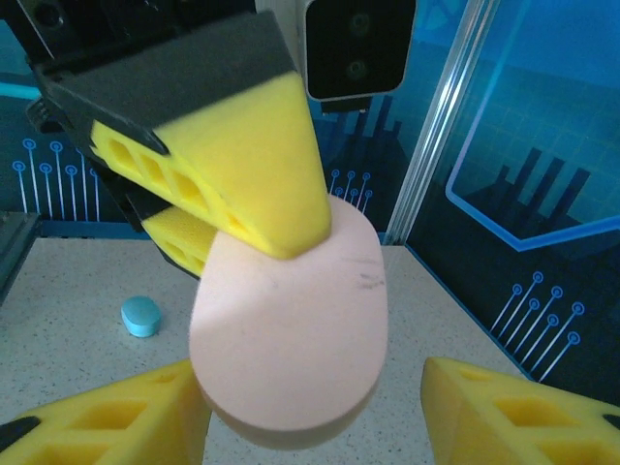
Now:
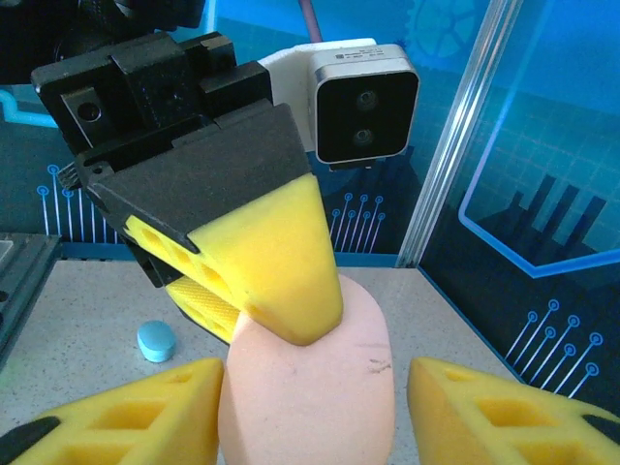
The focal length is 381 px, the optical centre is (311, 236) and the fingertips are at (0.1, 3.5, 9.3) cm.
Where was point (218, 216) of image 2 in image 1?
[189, 111]
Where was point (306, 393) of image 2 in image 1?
[288, 307]
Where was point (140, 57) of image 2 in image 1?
out of view
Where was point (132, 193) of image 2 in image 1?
[94, 92]
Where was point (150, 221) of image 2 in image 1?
[114, 122]
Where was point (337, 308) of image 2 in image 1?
[324, 217]
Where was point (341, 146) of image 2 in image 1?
[333, 80]
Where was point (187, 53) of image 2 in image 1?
out of view
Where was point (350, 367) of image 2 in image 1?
[338, 282]
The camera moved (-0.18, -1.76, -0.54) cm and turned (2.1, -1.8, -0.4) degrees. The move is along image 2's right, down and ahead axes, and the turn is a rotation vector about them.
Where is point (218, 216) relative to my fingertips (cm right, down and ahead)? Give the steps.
Same point in image 1: (189, 111)
Lens distortion: small
Without the rotation = (189, 111) rotated by (-2.1, 1.8, 0.4) degrees = (204, 127)
Parallax in y = 127 - 216 = -89 px
Pixels from centre = 127 - 236 = -109 px
Depth = (focal length * move down - pixels from centre * move ahead) / parallax = (381 * (-1.76) - (-109) * (-0.54)) / (-89) = (-670.56 - 58.86) / (-89) = -729.42 / (-89) = 8.2 cm
Right of the camera = (x - centre x) * depth / focal length = (218 - 311) * 8.2 / 381 = -2.0 cm
Down from the camera = (y - centre y) * depth / focal length = (216 - 236) * 8.2 / 381 = -0.4 cm
Offset = (right, down, depth) - fingertips = (-2.0, -0.4, 8.2) - (0.1, 3.5, 9.3) = (-2.1, -3.9, -1.1) cm
Would closing now pinch that exact spot? no
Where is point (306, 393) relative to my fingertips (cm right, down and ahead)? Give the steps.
Same point in image 1: (288, 307)
Lens distortion: small
Without the rotation = (288, 307) rotated by (-2.1, 1.8, 0.4) degrees = (299, 321)
Parallax in y = 321 - 393 = -72 px
Pixels from centre = 321 - 236 = 85 px
Depth = (focal length * move down - pixels from centre * move ahead) / parallax = (381 * (-1.76) - 85 * (-0.54)) / (-72) = (-670.56 - (-45.9)) / (-72) = -624.66 / (-72) = 8.7 cm
Right of the camera = (x - centre x) * depth / focal length = (306 - 311) * 8.7 / 381 = -0.1 cm
Down from the camera = (y - centre y) * depth / focal length = (393 - 236) * 8.7 / 381 = 3.6 cm
Offset = (right, down, depth) - fingertips = (-0.1, 3.6, 8.7) - (0.1, 3.5, 9.3) = (-0.2, 0.1, -0.6) cm
Would closing now pinch that exact spot? yes
